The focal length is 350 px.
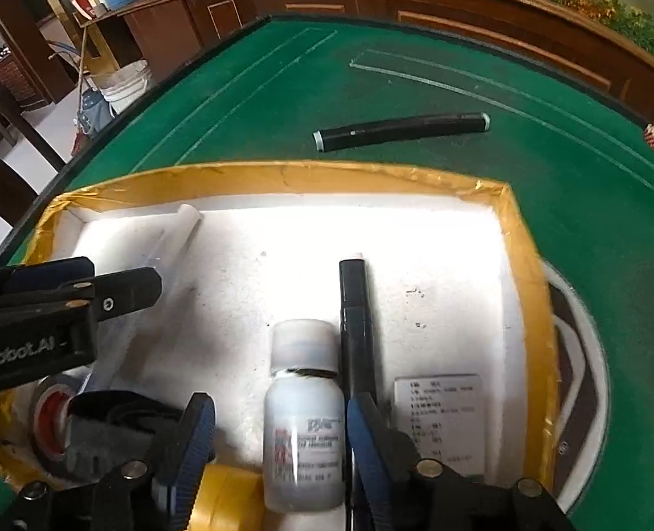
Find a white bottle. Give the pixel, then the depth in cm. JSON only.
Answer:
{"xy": [303, 422], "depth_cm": 12.0}

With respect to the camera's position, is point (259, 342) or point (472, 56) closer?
point (259, 342)

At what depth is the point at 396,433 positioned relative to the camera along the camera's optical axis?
87 mm

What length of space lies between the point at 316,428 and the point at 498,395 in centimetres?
8.9

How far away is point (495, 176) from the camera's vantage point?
0.23 m

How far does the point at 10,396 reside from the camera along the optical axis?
13.9cm

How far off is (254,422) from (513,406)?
12.0cm

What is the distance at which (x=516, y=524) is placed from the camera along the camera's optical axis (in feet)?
0.17

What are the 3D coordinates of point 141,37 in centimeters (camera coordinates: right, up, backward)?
(-77.0, 106.3, -116.2)

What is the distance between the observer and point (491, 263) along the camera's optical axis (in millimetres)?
171

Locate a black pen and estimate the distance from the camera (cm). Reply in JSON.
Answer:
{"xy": [354, 314], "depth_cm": 15.7}

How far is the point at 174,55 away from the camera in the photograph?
3.994 feet

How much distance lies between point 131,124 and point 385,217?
31.5 cm

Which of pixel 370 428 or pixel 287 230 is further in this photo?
pixel 287 230

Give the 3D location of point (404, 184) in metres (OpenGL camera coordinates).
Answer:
(0.040, 0.042, -0.173)

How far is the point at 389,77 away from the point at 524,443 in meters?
0.33

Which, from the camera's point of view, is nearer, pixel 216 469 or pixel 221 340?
pixel 216 469

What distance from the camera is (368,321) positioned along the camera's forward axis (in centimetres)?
15.6

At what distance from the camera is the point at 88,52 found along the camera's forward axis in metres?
1.45
